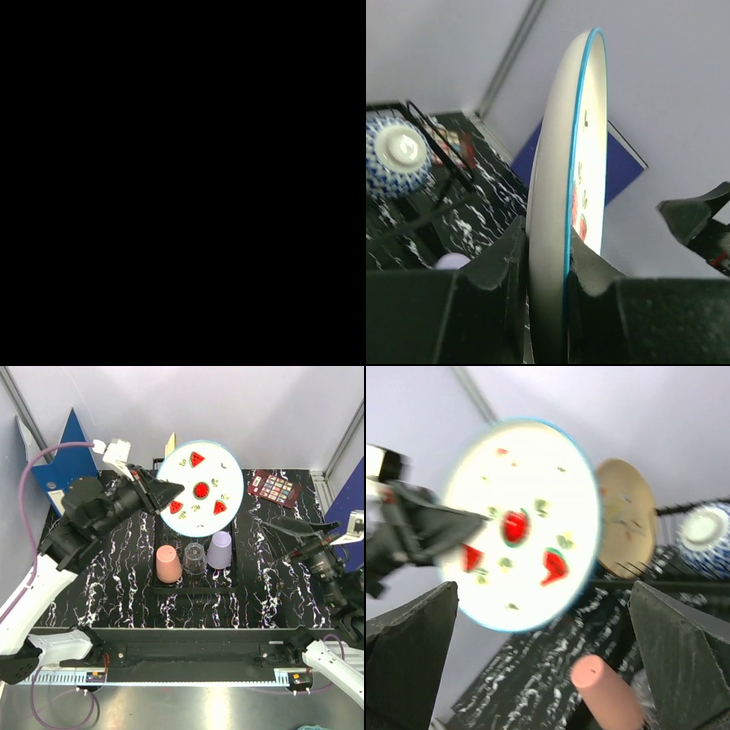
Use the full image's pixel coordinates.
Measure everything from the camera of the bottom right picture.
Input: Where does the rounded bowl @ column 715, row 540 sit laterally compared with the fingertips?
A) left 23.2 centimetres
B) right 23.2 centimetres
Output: B)
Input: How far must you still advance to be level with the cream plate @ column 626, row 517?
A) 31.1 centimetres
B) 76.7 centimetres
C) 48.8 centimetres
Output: A)
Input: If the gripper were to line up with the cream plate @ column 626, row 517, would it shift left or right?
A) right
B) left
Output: A)
